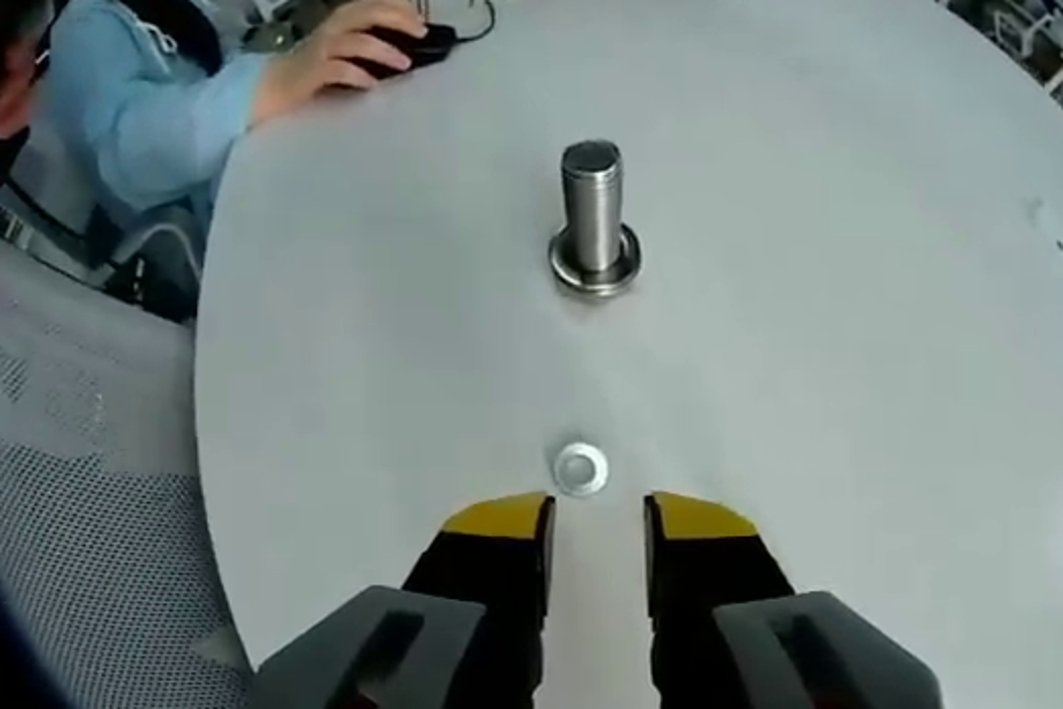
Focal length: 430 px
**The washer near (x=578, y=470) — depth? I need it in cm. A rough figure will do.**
15 cm.

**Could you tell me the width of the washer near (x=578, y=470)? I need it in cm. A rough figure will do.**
2 cm.

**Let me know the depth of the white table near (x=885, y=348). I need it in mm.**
162 mm.

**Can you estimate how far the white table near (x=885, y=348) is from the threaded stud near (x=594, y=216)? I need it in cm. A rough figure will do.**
14 cm.

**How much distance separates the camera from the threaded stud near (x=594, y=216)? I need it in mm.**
139 mm.

